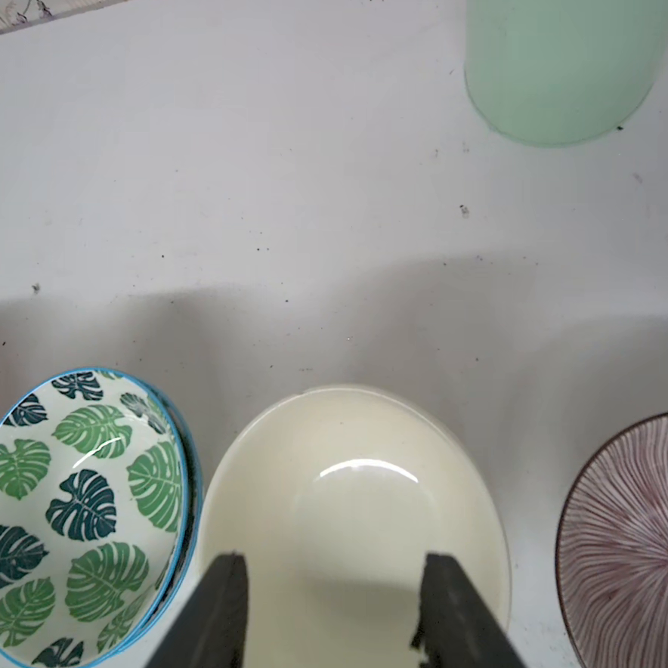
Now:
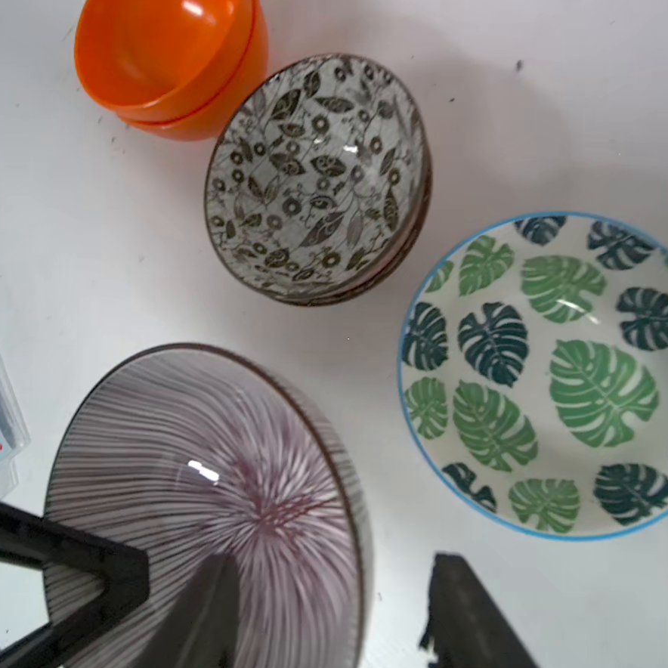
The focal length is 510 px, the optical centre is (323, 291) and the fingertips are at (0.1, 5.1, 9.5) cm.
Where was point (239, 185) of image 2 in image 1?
out of view
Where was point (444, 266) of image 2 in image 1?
out of view
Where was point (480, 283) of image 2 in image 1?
[34, 477]
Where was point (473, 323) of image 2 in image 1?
[61, 505]
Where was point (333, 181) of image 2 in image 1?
out of view
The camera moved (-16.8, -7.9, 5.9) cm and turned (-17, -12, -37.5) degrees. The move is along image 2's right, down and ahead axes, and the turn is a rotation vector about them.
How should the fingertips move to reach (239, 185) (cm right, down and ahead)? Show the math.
Match in image 1: out of view, so can't triangulate
Estimated depth ≈ 28.0 cm
Right of the camera ≈ -4.6 cm
Down from the camera ≈ -5.5 cm
From the fingertips = (right, down, depth) - fingertips = (-4.6, -5.5, 28.0) - (0.1, 5.1, 9.5) = (-4.7, -10.6, 18.5) cm
Would the fingertips close on that exact spot? no
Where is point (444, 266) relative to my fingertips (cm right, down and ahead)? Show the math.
Match in image 1: out of view, so can't triangulate
Estimated depth ≈ 22.3 cm
Right of the camera = (x - centre x) × depth / focal length = (444 - 323) × 22.3 / 510 = 5.3 cm
Down from the camera = (y - centre y) × depth / focal length = (266 - 291) × 22.3 / 510 = -1.1 cm
From the fingertips = (right, down, depth) - fingertips = (5.3, -1.1, 22.3) - (0.1, 5.1, 9.5) = (5.2, -6.2, 12.8) cm
Would the fingertips close on that exact spot? no
